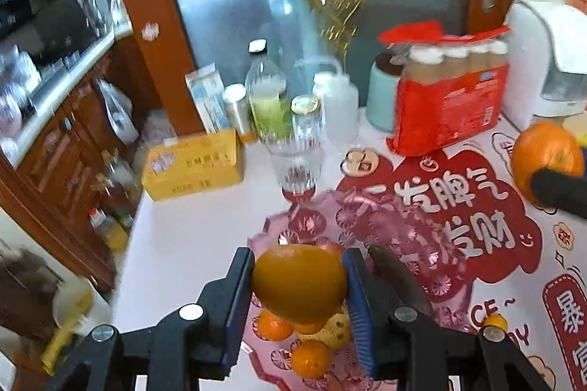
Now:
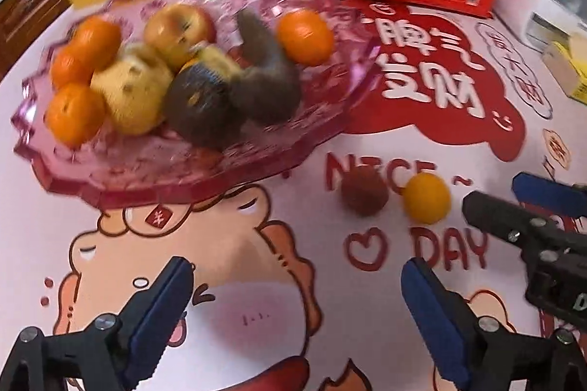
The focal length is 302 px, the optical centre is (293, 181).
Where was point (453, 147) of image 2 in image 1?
[501, 281]
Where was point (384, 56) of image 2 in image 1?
[448, 224]
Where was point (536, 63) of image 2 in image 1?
hidden
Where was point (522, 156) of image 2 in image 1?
[541, 260]
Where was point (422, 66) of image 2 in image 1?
[471, 220]
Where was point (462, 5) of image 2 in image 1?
[480, 128]
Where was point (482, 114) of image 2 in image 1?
[513, 243]
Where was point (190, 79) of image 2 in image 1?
hidden
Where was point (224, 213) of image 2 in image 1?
hidden
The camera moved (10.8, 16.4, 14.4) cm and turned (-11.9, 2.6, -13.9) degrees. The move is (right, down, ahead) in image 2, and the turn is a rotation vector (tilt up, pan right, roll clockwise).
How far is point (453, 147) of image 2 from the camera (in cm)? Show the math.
Match in image 1: (501, 281)
Lens distortion: too large to triangulate
Estimated depth: about 23.3 cm
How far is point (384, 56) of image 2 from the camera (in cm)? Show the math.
Match in image 1: (448, 224)
Lens distortion: too large to triangulate
Estimated depth: about 29.2 cm
